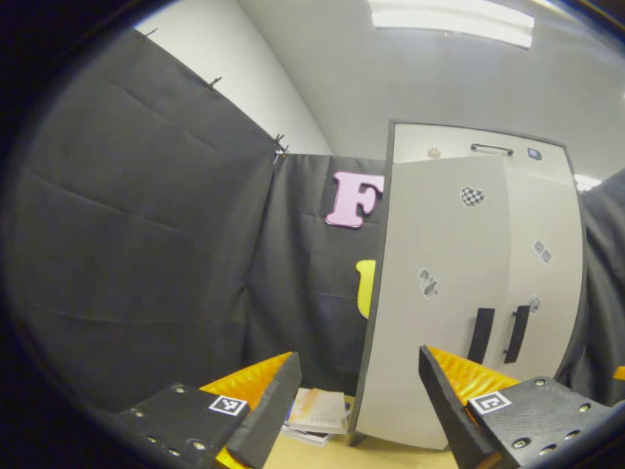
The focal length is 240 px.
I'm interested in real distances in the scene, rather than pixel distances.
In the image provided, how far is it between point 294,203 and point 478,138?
0.823m

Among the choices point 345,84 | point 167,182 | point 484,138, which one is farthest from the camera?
point 345,84

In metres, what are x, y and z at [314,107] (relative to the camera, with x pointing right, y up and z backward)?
(-0.030, 1.325, -1.866)

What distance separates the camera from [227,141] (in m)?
0.901

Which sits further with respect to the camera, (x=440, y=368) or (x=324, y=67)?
(x=324, y=67)

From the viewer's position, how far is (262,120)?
48.83 inches

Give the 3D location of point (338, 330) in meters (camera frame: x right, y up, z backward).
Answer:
(0.089, -0.435, -0.854)

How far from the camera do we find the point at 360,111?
1.789m

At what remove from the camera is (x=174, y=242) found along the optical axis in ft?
2.290

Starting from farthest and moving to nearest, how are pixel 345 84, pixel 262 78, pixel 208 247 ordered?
1. pixel 345 84
2. pixel 262 78
3. pixel 208 247

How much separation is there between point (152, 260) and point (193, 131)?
1.797ft

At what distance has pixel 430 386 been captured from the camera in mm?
86

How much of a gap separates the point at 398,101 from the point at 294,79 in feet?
2.966

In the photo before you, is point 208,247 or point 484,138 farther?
point 208,247

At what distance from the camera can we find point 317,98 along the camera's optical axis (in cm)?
174.5

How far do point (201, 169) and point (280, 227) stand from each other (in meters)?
0.450

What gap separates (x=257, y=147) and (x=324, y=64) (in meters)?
1.092

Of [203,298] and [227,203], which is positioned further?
[227,203]

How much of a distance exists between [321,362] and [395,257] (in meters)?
0.694

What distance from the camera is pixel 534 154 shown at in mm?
336

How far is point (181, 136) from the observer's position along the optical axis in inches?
27.31

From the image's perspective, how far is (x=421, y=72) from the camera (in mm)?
1187

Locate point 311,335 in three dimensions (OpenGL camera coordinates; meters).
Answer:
(-0.017, -0.463, -0.864)
